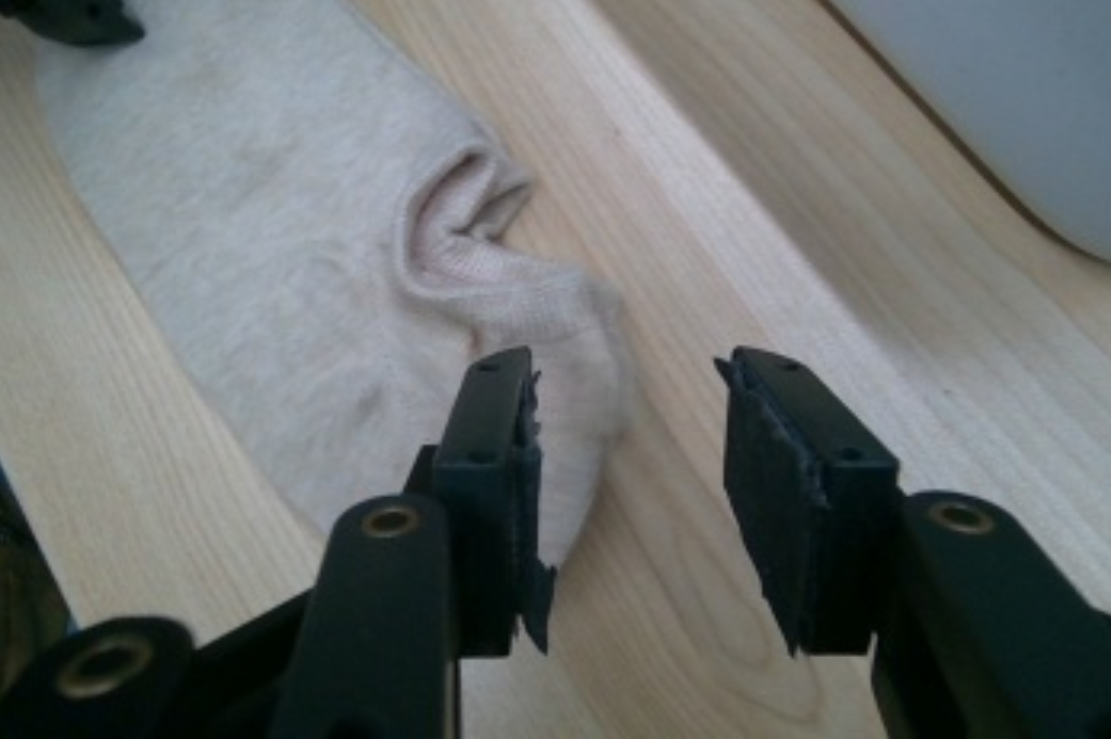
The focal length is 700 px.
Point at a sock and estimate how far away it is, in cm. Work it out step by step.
Position in the image: (302, 190)
Edge pixels: (192, 380), (497, 148)
Apparent span = √((497 - 192)² + (380 - 148)²) = 383 px
True span ≈ 8.7 cm
Distance from the camera = focal length · true span / apparent span = 700 · 8.7 / 383 = 15.9 cm
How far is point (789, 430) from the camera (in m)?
0.075
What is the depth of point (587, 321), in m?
0.151
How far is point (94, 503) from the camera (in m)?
0.153
